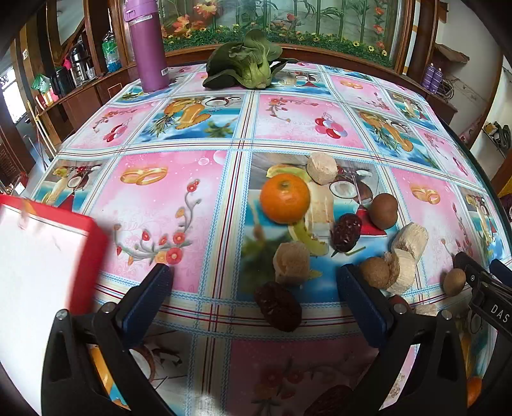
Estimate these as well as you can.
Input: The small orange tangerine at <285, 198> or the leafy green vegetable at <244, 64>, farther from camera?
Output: The leafy green vegetable
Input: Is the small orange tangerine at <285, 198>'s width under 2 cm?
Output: No
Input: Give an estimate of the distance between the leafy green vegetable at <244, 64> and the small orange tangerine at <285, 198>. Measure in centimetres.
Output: 24.0 cm
